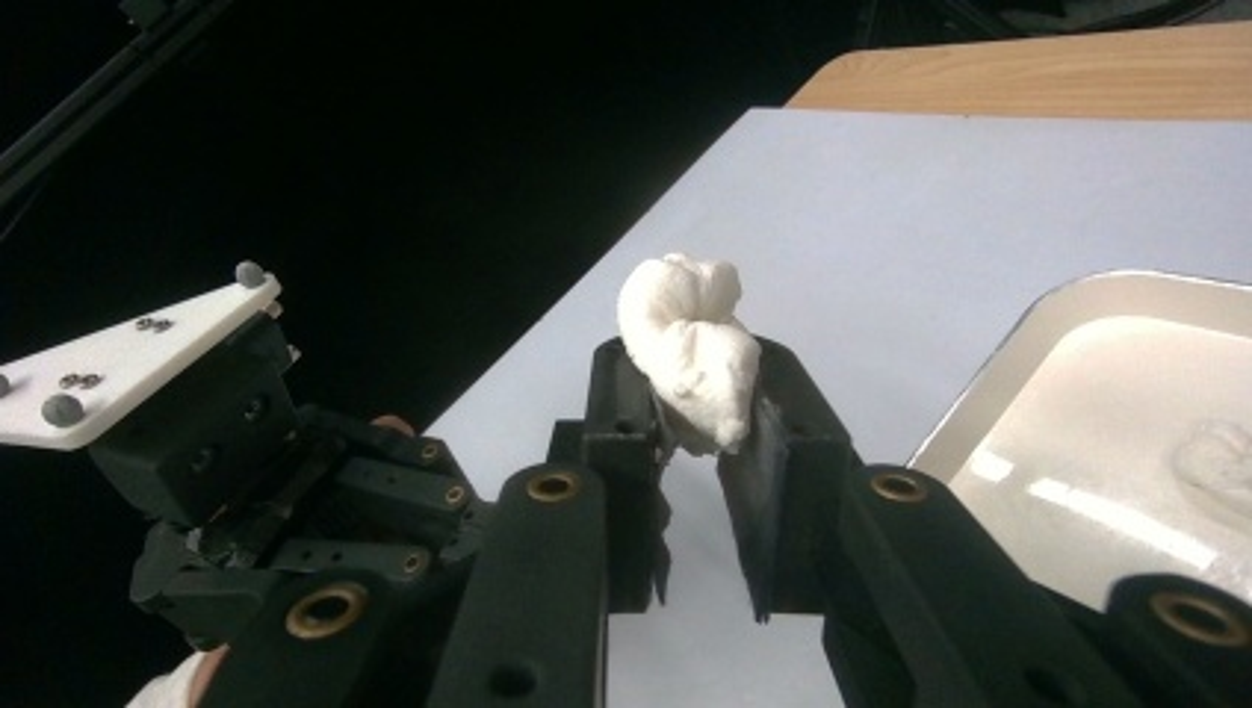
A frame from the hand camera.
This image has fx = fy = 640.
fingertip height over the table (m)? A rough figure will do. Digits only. 0.16
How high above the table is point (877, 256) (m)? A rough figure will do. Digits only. 0.00
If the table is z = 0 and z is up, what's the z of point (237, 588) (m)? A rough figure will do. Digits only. 0.16
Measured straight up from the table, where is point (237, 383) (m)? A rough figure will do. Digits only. 0.19
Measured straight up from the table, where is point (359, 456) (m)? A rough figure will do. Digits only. 0.14
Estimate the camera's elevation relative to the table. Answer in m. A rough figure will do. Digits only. 0.23
